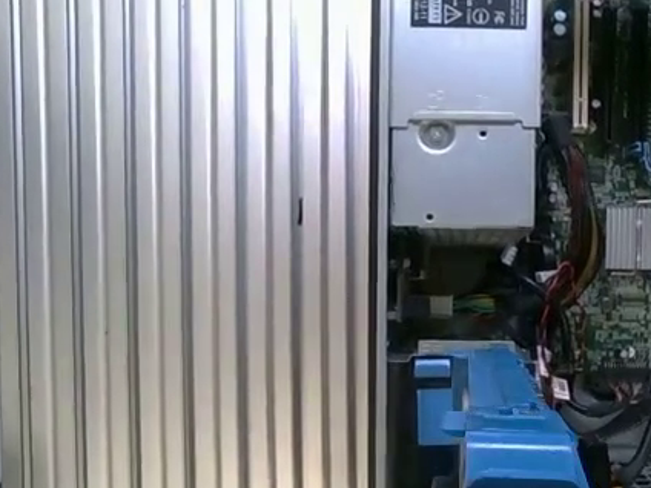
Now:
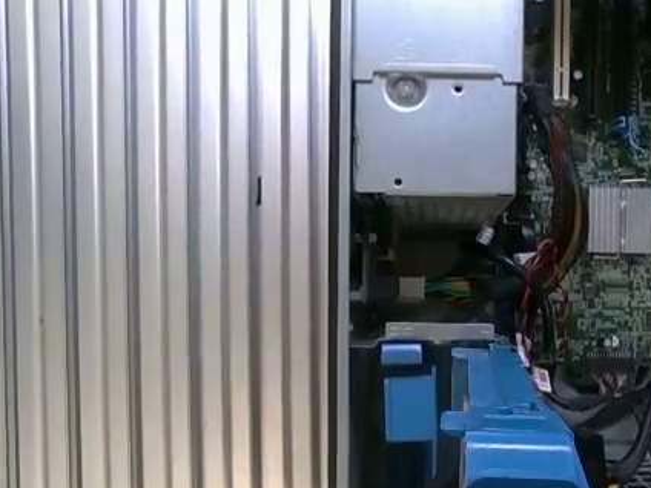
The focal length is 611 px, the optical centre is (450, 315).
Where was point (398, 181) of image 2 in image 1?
[430, 216]
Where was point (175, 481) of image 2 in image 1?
[224, 476]
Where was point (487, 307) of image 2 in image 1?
[511, 321]
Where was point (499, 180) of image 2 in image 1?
[519, 215]
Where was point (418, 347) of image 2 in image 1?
[447, 362]
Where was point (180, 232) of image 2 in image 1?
[229, 249]
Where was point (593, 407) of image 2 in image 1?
[609, 413]
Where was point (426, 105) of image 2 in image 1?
[454, 147]
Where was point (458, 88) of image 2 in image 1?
[483, 132]
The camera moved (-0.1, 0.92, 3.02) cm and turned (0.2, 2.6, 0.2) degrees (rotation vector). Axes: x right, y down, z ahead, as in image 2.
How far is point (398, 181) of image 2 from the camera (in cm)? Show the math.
Same point in image 1: (430, 216)
Lens distortion: small
Without the rotation = (430, 216) rotated by (-0.2, -2.6, -0.2) degrees = (402, 218)
Shift in y = 218 - 181 = 37 px
Pixels from centre = 218 - 315 = -97 px
Depth = (focal length · move down - pixels from centre · move ahead) / shift = (611 · 0.92 - (-97) · 3.02) / 37 = (562.12 - (-292.94)) / 37 = 855.06 / 37 = 23.1 cm
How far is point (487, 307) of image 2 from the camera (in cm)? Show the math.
Same point in image 1: (511, 321)
Lens distortion: small
Without the rotation = (511, 321) rotated by (-0.2, -2.6, -0.2) degrees = (483, 323)
Shift in y = 323 - 307 = 16 px
Pixels from centre = 323 - 315 = 8 px
Depth = (focal length · move down - pixels from centre · move ahead) / shift = (611 · 0.92 - 8 · 3.02) / 16 = (562.12 - 24.16) / 16 = 537.96 / 16 = 33.6 cm
